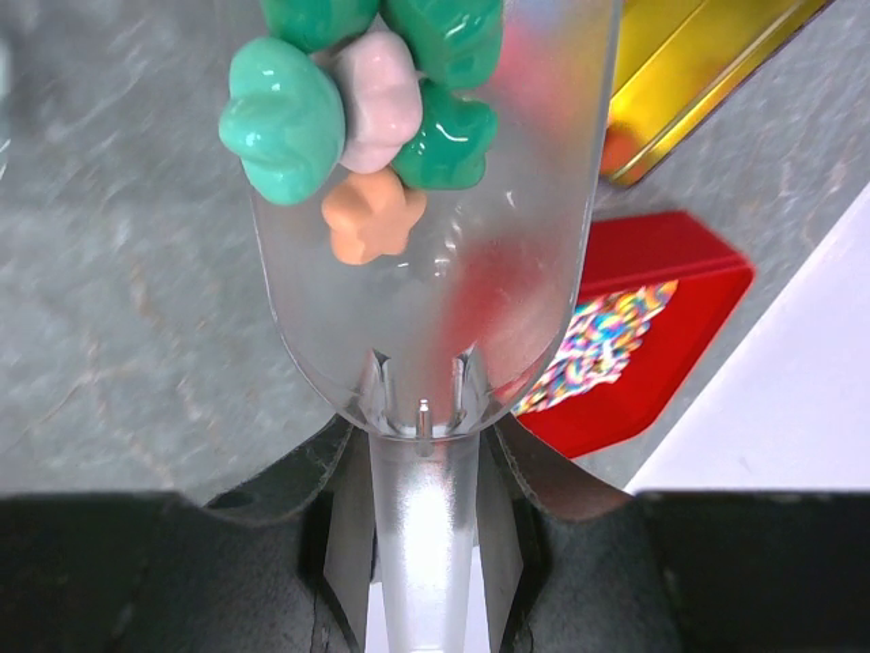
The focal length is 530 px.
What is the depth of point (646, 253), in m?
0.304
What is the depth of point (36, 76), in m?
0.165
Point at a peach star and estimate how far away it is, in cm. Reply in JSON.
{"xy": [370, 211], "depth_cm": 8.8}
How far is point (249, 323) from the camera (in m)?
0.269
